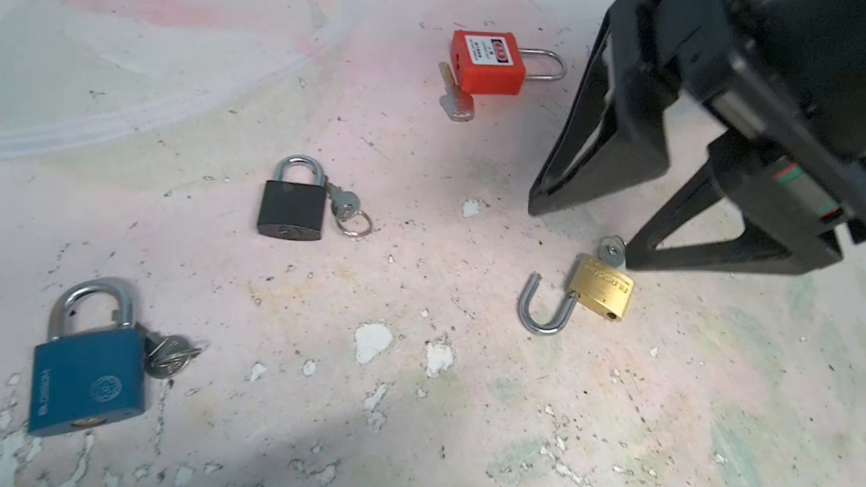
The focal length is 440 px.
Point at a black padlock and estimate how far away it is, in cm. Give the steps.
Position in the image: (294, 204)
Edges: (264, 192), (325, 202)
Size in the image = √((325 - 264)² + (202 - 192)²) = 62 px
Actual size ≈ 3.2 cm
Distance = focal length × actual size / size in the image = 440 × 3.2 / 62 = 22.7 cm
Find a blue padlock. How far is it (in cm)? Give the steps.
Position in the image: (87, 369)
Edges: (85, 282), (87, 428)
Size in the image = √((87 - 85)² + (428 - 282)²) = 146 px
Actual size ≈ 6.6 cm
Distance = focal length × actual size / size in the image = 440 × 6.6 / 146 = 19.9 cm
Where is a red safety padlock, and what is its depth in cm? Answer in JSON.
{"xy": [491, 70], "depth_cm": 30.8}
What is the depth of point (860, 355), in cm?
29.7
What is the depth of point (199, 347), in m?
0.21
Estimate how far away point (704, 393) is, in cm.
25.8
